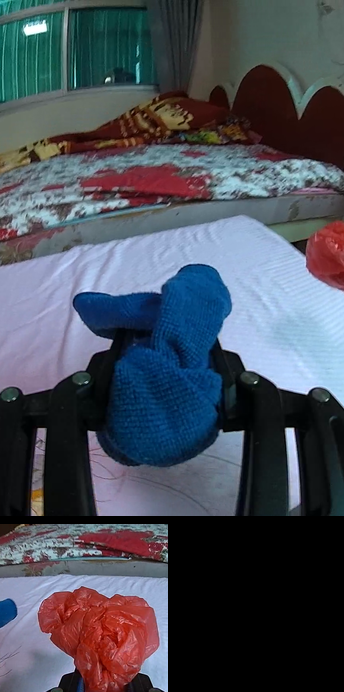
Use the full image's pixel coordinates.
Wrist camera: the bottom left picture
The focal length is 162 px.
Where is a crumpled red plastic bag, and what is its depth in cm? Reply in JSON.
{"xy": [102, 632], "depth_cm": 9.3}
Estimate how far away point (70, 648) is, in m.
0.10
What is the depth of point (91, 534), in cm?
58.8
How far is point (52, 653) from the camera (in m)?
0.31
